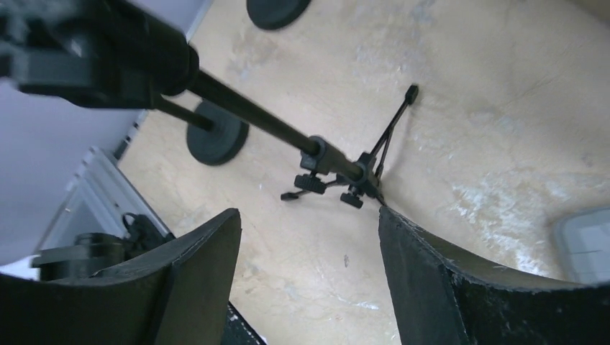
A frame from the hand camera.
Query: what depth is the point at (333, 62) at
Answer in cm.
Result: 39.3 cm
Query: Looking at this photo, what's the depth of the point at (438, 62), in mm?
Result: 335 mm
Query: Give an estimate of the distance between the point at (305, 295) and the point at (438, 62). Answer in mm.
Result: 296 mm
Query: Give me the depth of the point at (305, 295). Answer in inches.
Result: 14.0 in
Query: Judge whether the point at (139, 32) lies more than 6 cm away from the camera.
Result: yes
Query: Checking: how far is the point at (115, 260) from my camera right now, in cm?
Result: 35.2 cm
